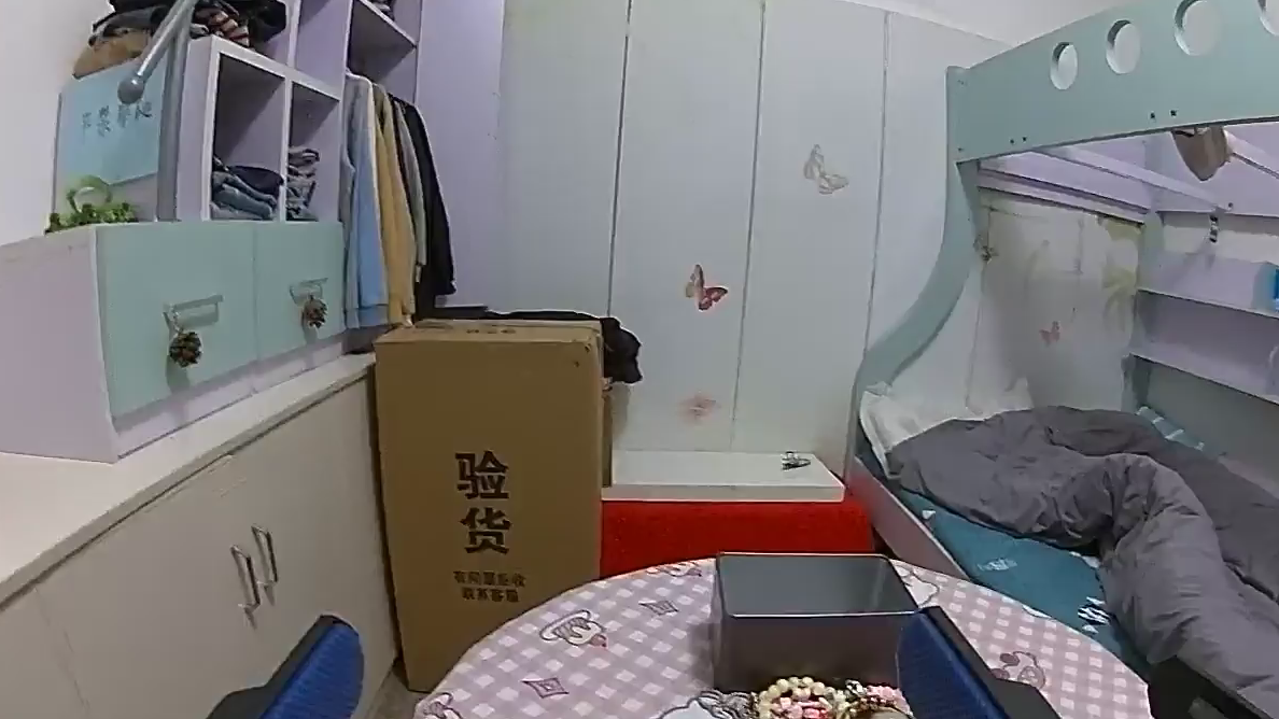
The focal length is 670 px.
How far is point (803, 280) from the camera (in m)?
1.913
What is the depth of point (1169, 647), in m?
0.701
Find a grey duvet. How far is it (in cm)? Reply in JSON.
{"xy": [1166, 510], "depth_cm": 93.6}
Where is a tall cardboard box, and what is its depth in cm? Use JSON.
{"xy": [485, 413], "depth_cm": 126.1}
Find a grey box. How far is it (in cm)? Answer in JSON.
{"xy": [826, 618], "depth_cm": 42.6}
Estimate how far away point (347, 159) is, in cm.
126.2
